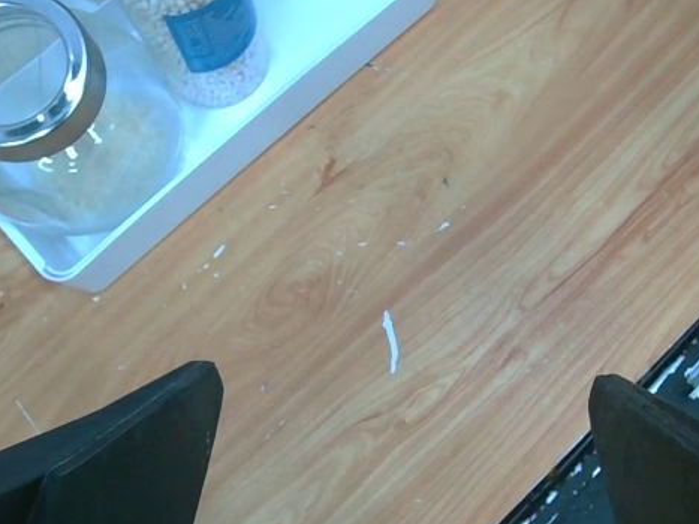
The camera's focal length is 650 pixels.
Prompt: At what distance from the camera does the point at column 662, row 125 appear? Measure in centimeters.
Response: Roughly 37.3cm.

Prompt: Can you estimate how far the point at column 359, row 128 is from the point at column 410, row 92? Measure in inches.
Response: That's roughly 1.5in.

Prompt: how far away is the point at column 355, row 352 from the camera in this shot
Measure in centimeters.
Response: Estimated at 35.1cm.

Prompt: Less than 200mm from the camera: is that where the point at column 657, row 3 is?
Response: No.

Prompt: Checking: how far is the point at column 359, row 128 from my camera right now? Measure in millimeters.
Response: 377mm, roughly.

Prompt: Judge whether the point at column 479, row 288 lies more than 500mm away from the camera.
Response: No.

